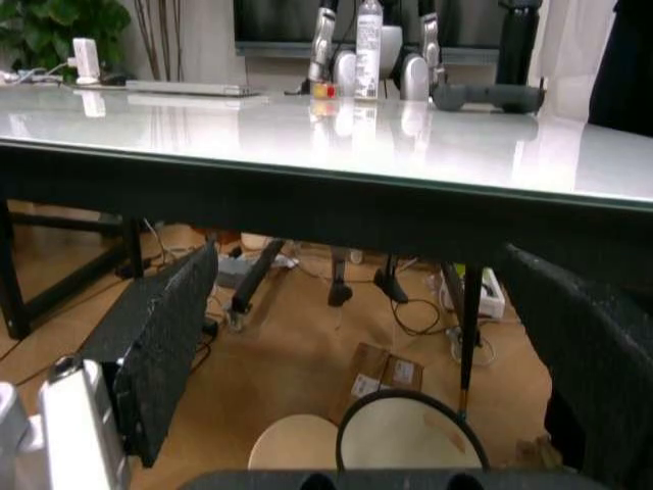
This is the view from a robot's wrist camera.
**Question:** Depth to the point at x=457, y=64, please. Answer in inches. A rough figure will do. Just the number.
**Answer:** 90

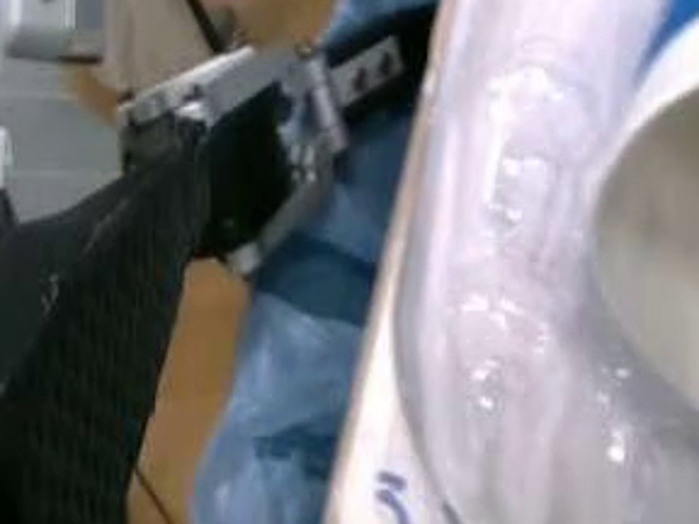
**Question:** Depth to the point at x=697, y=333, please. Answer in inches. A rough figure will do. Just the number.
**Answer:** 6

